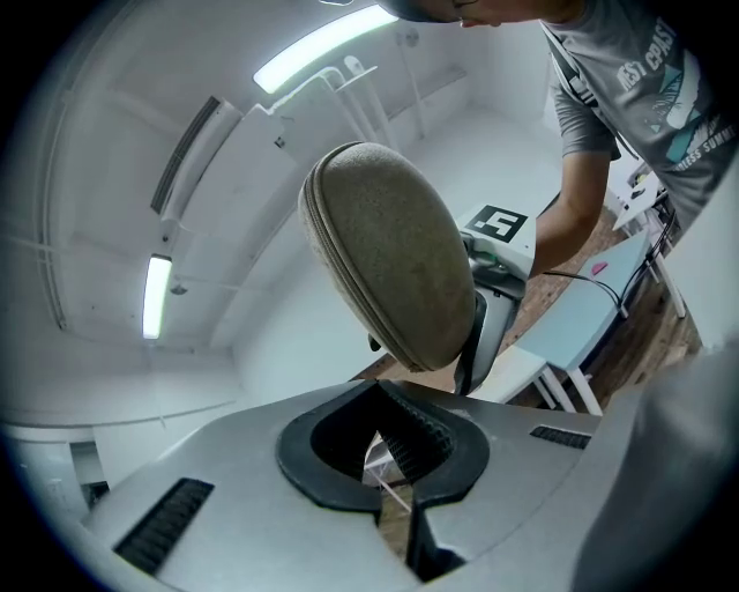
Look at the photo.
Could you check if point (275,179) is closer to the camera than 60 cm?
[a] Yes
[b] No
b
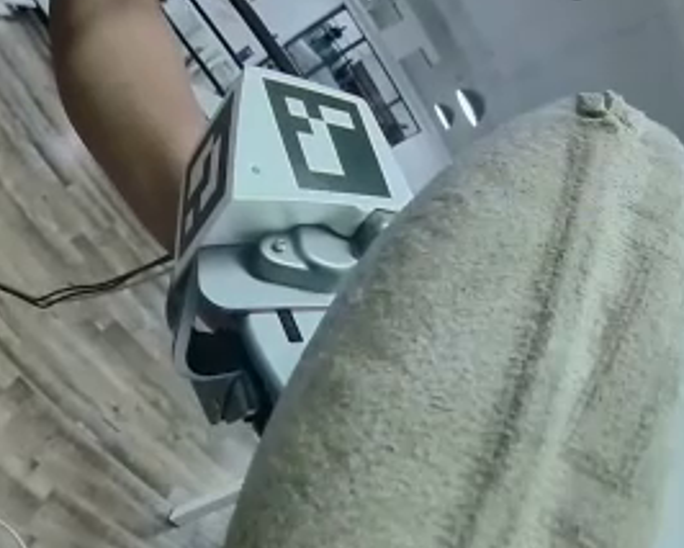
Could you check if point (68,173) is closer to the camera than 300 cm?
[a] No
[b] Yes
b
